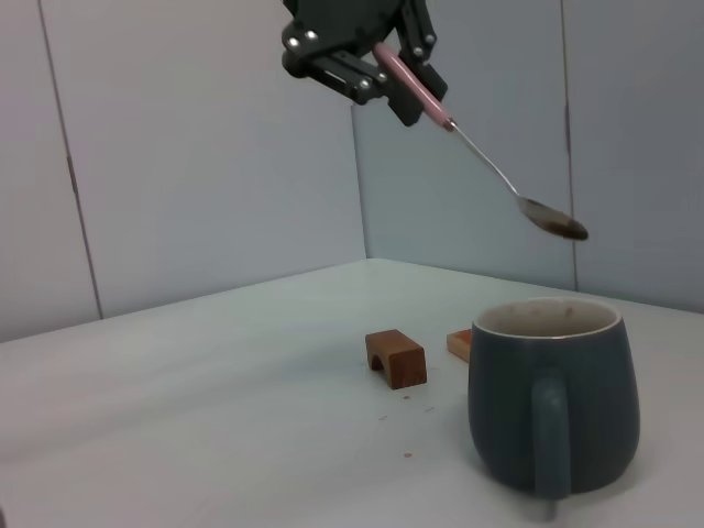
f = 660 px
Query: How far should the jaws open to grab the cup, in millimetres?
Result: 87
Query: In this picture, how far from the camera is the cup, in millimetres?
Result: 311
